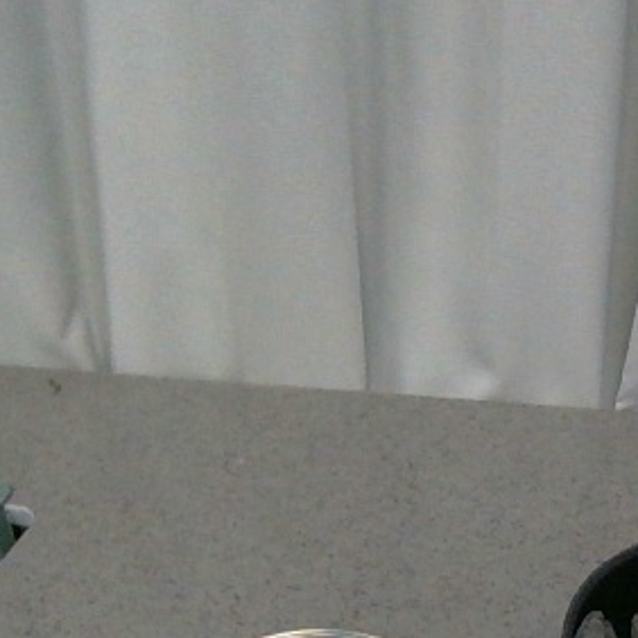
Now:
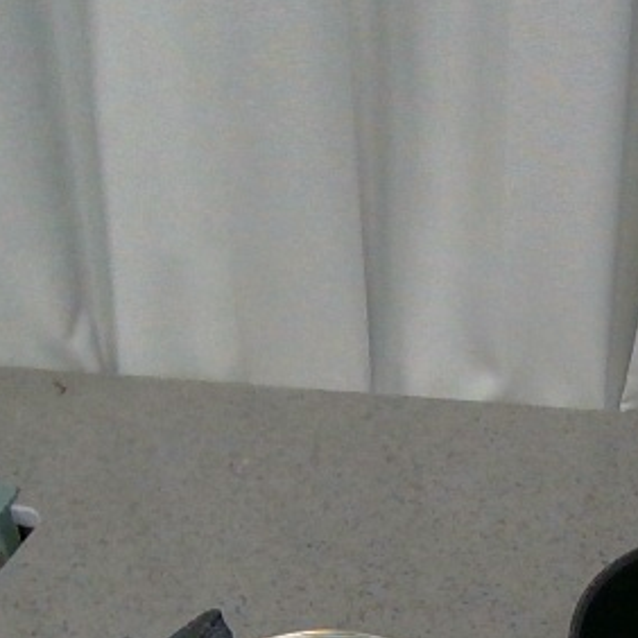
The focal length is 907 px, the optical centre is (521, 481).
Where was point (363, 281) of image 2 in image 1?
[358, 280]
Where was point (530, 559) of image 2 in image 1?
[525, 558]
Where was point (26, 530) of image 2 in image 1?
[20, 529]
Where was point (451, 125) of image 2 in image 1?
[446, 123]
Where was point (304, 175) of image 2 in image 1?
[298, 173]
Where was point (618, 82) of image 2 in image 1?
[613, 80]
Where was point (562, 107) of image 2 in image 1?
[556, 105]
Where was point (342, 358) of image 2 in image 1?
[338, 356]
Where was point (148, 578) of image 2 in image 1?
[142, 577]
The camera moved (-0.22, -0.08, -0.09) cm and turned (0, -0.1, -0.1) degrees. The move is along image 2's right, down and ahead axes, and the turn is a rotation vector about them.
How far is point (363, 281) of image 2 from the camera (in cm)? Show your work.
In image 1: (358, 280)
Lens distortion: small
Corrected for the turn = (358, 280) rotated by (0, 0.1, 0.1) degrees = (360, 280)
Parallax in x = 360 − 363 = -3 px, too small to triangulate
Depth by eye ≈ 66.1 cm
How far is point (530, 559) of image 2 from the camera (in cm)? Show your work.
In image 1: (525, 558)
Lens distortion: small
Corrected for the turn = (525, 558) rotated by (0, 0.1, 0.1) degrees = (526, 558)
Parallax in x = 526 − 530 = -4 px, too small to triangulate
Depth by eye ≈ 55.5 cm
